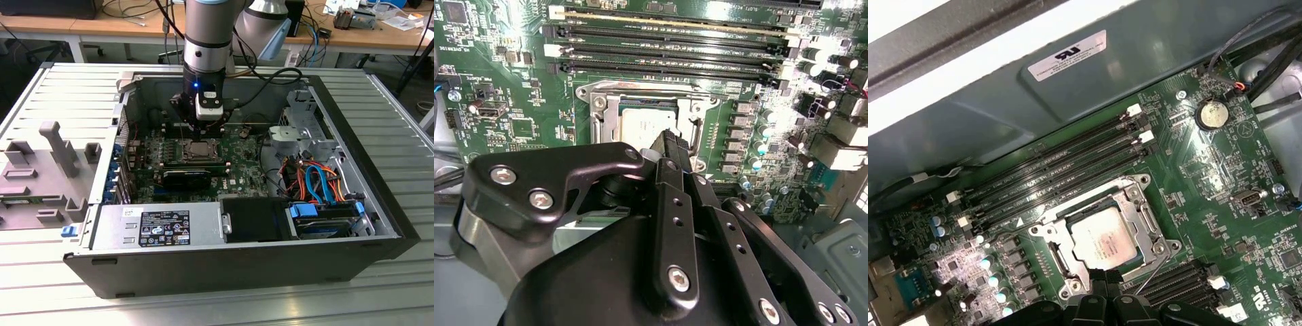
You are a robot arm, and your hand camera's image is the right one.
Between the green motherboard at pixel x=1221, y=203 and point x=979, y=94, the object deeper in the scene is the green motherboard at pixel x=1221, y=203.
The cpu cover at pixel x=1146, y=219 has a depth from the camera of 8 in.
From the cpu cover at pixel x=1146, y=219 to the green motherboard at pixel x=1221, y=203 it is 2 in.
From the lens, point x=1010, y=75 is about 4 in away.
The depth of point x=1020, y=161 is 8 in.
